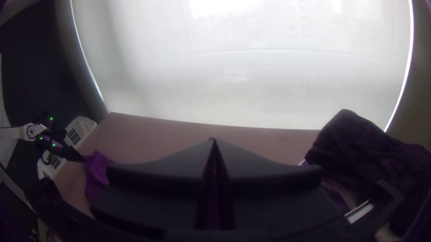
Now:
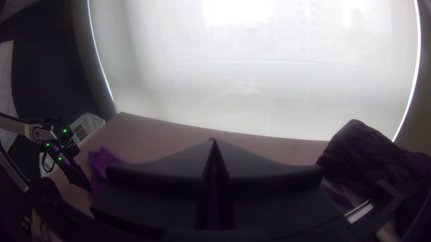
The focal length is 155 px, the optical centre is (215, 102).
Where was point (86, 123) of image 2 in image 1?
[79, 126]
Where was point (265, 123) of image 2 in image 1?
[257, 114]
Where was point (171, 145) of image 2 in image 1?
[163, 143]
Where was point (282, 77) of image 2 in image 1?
[271, 66]
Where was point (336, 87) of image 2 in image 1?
[328, 75]
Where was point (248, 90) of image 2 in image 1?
[237, 82]
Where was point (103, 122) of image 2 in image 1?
[95, 124]
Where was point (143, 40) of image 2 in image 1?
[128, 37]
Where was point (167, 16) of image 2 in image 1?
[151, 11]
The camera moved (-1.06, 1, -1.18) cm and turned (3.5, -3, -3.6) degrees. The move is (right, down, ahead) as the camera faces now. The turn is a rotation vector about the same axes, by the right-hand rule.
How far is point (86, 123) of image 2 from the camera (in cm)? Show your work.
Same point in image 1: (79, 126)
Lens distortion: too large to triangulate
Estimated depth ≈ 83.2 cm
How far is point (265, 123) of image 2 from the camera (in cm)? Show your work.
Same point in image 1: (257, 114)
Lens distortion: small
With the camera's turn undone = (257, 114) rotated by (-3.5, 3, 3.6) degrees = (265, 127)
Parallax in y = 127 - 123 = 4 px, too small to triangulate
Estimated depth ≈ 60.4 cm
